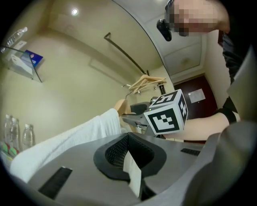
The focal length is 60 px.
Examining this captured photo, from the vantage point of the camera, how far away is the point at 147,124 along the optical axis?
0.466ft

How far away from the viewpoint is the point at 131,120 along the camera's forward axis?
6.90 inches

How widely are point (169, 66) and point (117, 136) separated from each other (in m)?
1.423

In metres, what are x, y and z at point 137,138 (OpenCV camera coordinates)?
(0.016, 0.056, 0.084)

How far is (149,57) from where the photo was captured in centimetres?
72.9

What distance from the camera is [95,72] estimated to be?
533 mm

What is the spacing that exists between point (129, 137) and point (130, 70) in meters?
1.043

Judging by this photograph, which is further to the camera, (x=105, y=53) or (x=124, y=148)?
(x=105, y=53)

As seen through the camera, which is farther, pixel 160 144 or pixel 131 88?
pixel 131 88

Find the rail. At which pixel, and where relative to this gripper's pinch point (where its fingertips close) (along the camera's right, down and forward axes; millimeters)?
(126, 56), offset (-17, -532, 435)

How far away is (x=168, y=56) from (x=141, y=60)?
0.517 m

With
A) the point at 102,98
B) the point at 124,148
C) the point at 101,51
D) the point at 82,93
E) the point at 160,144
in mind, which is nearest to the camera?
the point at 160,144

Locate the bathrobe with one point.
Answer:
(72,138)

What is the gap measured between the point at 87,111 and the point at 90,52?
0.663 m

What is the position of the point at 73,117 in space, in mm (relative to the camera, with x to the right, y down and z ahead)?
(-362, 108, 323)

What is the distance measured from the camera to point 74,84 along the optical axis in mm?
371

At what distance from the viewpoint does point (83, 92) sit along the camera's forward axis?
413 millimetres

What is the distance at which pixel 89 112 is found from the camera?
1.366 feet

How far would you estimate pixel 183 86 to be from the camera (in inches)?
44.35
